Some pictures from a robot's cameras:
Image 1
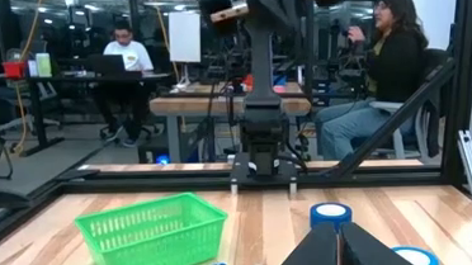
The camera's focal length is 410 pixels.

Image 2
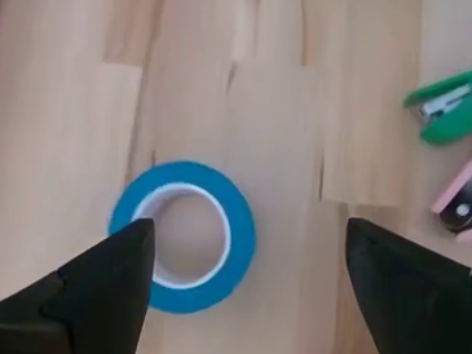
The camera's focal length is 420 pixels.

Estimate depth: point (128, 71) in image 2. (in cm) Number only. 21
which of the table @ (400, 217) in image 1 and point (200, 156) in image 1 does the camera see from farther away point (200, 156) in image 1
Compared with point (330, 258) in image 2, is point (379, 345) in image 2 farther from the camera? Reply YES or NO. NO
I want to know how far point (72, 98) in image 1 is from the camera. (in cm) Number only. 484
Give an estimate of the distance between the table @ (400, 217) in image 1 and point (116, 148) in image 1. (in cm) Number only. 384
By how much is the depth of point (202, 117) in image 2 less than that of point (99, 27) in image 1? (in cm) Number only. 472
